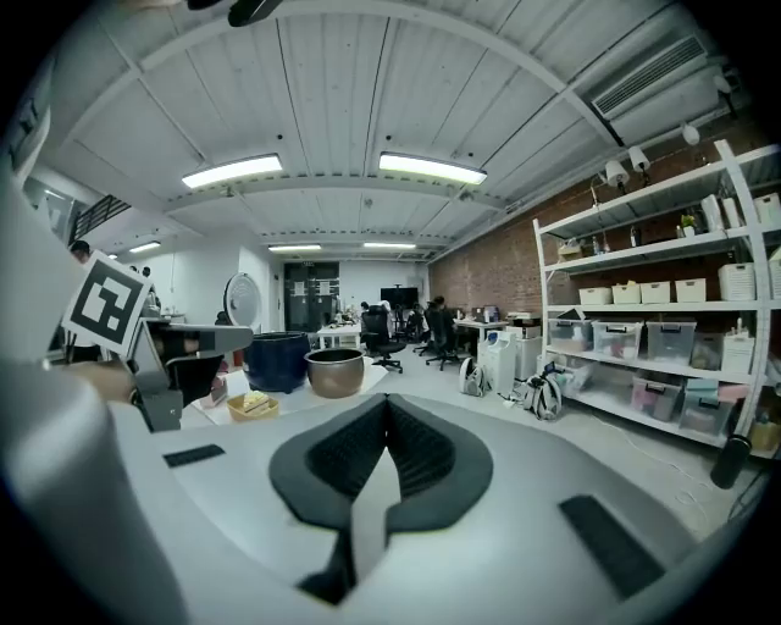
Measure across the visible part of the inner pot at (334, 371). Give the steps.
Actual size ≈ 20.1 cm
Edge pixels: (308, 373), (364, 373)
Size in pixels = 364 - 308 = 56 px
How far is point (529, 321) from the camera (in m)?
2.262
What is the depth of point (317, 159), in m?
1.810
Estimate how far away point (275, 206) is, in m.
2.694
